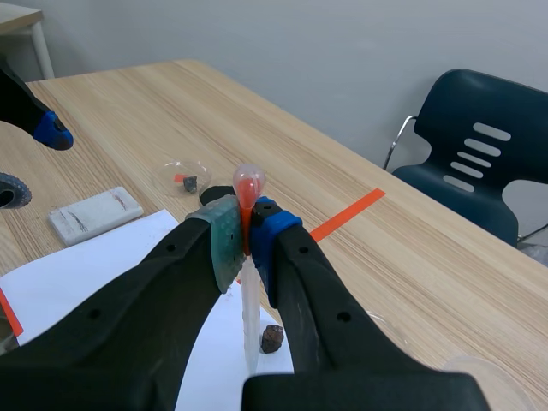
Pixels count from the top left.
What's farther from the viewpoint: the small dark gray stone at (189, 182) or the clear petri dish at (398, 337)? small dark gray stone
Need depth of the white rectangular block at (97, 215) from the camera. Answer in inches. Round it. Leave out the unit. 17
